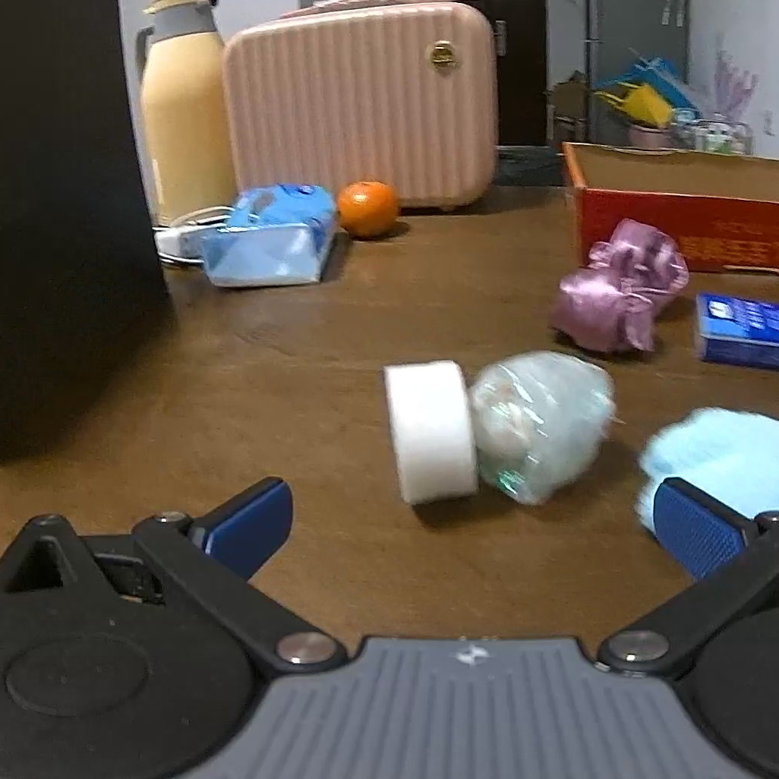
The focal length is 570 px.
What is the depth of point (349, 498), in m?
0.257
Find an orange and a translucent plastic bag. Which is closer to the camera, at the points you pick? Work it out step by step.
Orange: at (370, 207), depth ≈ 55.1 cm
Translucent plastic bag: at (543, 410), depth ≈ 23.3 cm
Depths: 23.3 < 55.1
Closer to the camera: translucent plastic bag
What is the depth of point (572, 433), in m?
0.236
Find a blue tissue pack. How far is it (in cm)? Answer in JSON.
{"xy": [736, 331], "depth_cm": 33.3}
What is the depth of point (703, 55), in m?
2.426
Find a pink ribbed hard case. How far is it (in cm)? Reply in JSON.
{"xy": [378, 87], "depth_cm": 55.7}
